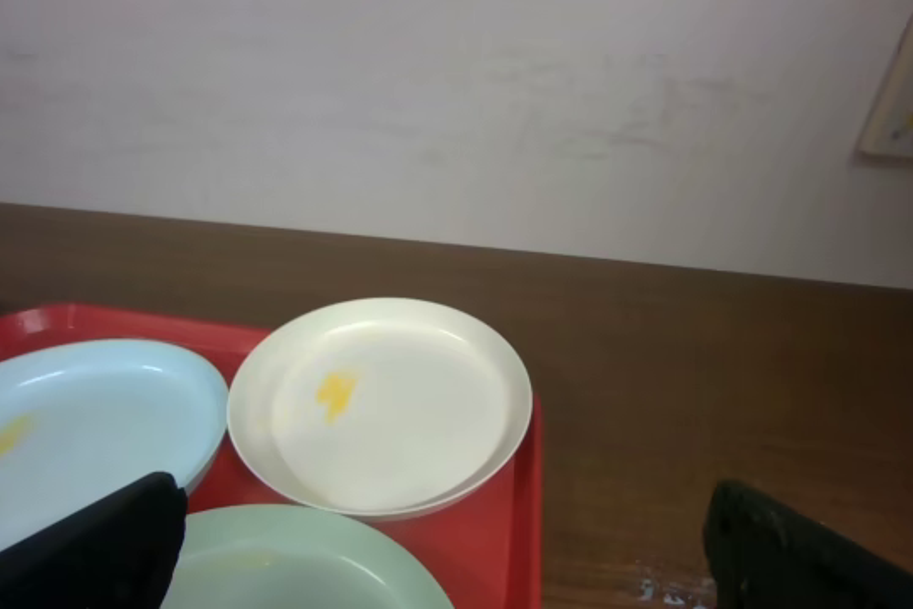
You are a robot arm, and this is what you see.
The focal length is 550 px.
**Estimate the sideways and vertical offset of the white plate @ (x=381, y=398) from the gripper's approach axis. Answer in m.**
Left by 0.041 m and down by 0.136 m.

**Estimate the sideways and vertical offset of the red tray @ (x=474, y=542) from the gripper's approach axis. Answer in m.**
Right by 0.016 m and down by 0.156 m.

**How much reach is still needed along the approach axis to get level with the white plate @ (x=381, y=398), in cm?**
Around 23.1 cm.

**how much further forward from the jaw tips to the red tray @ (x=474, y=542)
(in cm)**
Around 13.2 cm.

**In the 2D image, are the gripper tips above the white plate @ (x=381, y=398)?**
No.

